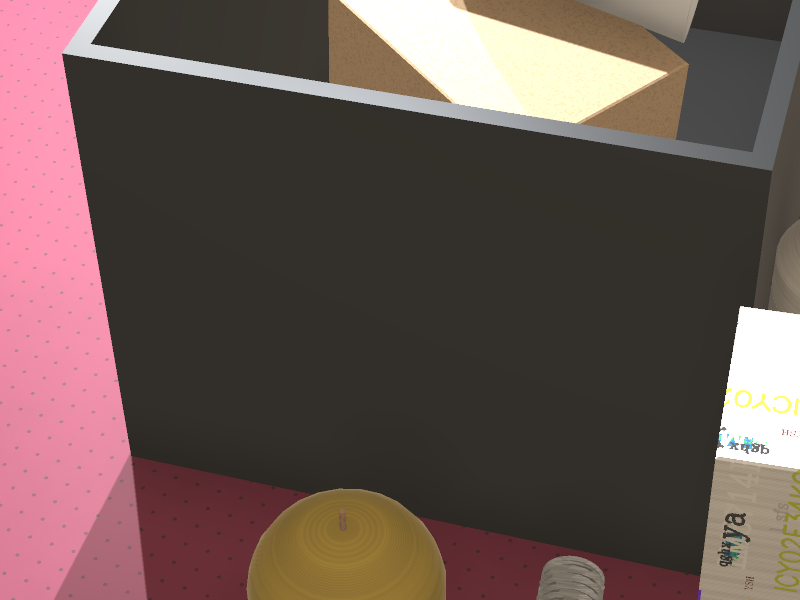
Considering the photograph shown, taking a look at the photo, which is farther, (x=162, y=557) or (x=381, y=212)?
(x=162, y=557)

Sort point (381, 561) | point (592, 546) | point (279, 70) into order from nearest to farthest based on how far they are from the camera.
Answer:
point (381, 561) < point (592, 546) < point (279, 70)

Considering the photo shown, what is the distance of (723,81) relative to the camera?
106.8 cm

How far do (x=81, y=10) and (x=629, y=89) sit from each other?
0.425m

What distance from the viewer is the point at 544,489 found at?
824 millimetres

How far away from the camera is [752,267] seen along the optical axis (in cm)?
71.1

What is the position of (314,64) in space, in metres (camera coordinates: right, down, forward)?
(-0.044, -0.120, 1.025)

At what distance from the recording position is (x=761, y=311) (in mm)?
675

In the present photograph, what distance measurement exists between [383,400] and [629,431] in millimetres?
101

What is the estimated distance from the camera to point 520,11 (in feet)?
2.775

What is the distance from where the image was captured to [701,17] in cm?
109.7

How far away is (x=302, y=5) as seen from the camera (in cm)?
98.7

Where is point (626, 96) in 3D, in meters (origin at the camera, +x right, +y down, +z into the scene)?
(0.092, -0.082, 0.814)

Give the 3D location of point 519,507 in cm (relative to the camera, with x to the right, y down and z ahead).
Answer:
(5.0, 8.6, 83.6)

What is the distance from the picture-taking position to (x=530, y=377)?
2.564ft

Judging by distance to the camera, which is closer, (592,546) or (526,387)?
(526,387)

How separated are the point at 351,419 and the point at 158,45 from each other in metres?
0.171

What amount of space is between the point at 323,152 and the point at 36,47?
1.387ft

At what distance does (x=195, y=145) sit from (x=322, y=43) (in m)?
0.296

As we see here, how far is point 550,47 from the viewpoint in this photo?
0.832m

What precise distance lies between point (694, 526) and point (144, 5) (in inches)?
11.88

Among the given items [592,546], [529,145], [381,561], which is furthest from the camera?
[592,546]
